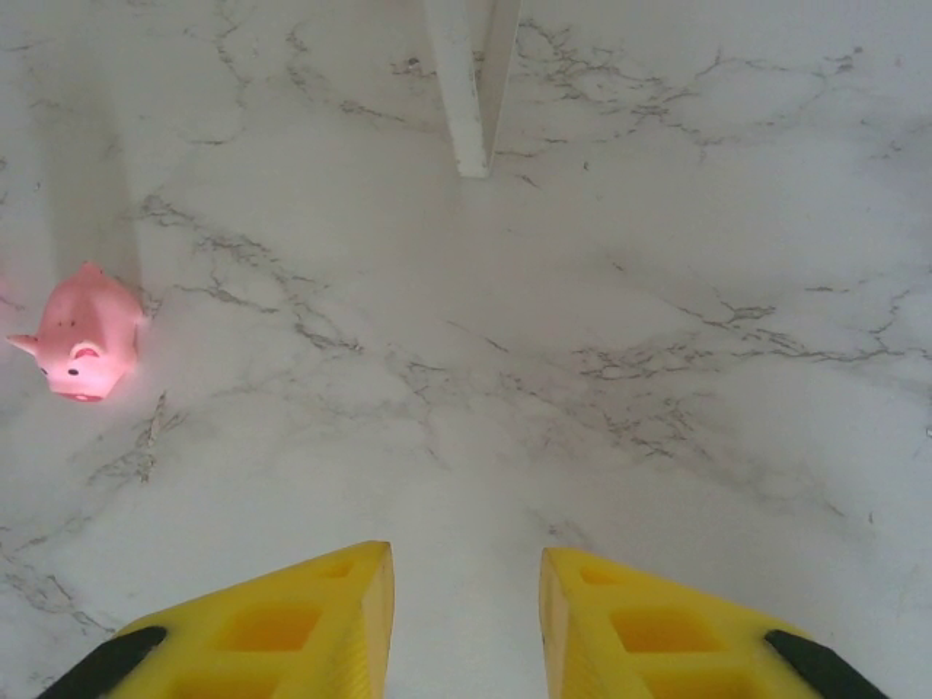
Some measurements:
The thing at [85, 337] less wide than 10 cm?
Yes
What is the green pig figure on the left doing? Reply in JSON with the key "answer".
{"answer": "The pig figure is pink, not green, and it is just resting on the marble-patterned surface."}
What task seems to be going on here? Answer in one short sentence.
The open gripper may be getting ready to pick up a small toy, though nothing is being held yet.
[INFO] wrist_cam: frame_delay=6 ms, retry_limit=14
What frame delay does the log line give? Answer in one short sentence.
The log line gives a frame delay of 6 ms.
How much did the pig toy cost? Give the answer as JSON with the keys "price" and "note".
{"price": null, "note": "The photo can't show what the pig toy cost."}
